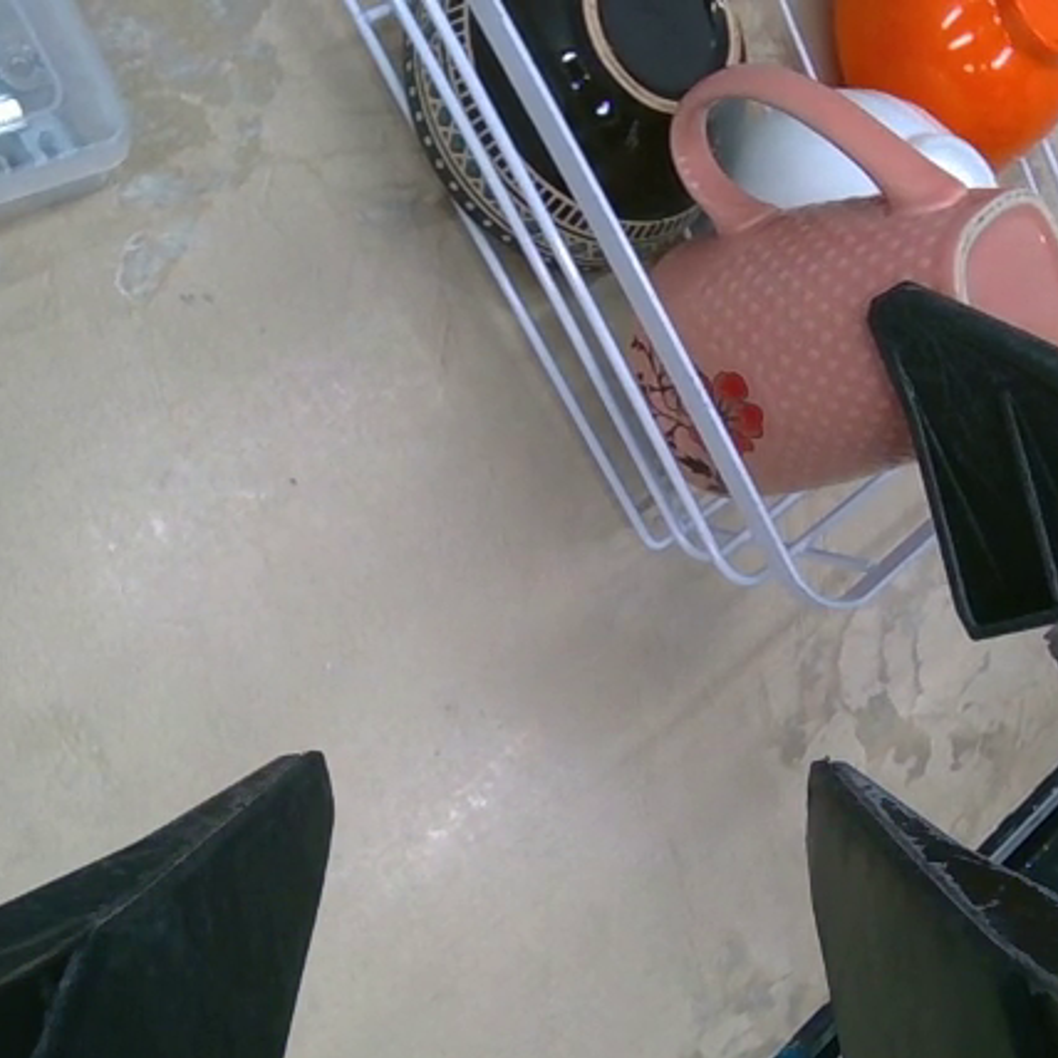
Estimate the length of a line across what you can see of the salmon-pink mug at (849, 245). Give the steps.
True size: about 7.9 cm
Opposite edges: (681, 335), (963, 185)
Size in pixels = sqrt((963 - 681)^2 + (335 - 185)^2) = 319 px
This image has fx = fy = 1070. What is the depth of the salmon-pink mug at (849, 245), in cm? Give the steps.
Depth = focal length * true size / size in pixels = 1070 * 7.9 / 319 = 26.5 cm
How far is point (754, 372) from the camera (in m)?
0.276
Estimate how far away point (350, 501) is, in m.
0.348
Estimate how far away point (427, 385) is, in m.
0.360
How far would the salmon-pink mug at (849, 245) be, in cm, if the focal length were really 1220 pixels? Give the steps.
Depth = focal length * true size / size in pixels = 1220 * 7.9 / 319 = 30.2 cm
